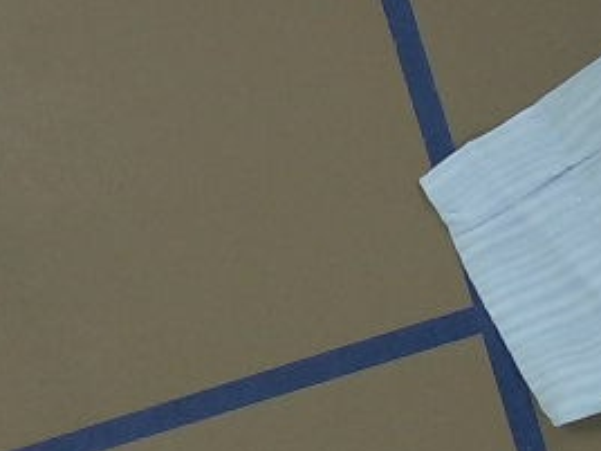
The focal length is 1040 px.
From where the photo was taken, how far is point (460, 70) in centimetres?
36.8

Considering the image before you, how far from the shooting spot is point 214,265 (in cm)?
38.2

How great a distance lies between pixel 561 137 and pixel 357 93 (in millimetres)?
75

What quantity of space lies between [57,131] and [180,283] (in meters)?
0.074

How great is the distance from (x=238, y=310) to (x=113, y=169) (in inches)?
2.77

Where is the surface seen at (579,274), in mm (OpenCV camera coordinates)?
(95, 17, 346)

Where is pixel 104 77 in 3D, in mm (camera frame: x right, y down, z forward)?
(-71, -54, 400)

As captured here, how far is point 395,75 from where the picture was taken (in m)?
0.373

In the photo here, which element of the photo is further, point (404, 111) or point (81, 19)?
point (81, 19)

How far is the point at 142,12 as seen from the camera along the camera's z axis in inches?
15.71

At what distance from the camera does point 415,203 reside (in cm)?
36.7

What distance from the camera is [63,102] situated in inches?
15.86

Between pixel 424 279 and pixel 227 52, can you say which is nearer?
pixel 424 279

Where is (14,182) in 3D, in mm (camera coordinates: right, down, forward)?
(-104, -15, 404)

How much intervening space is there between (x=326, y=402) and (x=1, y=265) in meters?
0.131

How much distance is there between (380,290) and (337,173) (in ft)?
0.146

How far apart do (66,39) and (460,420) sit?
0.662 feet

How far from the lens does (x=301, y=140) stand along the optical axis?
1.244ft

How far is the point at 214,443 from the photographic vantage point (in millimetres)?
377

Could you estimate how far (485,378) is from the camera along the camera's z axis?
1.165 feet
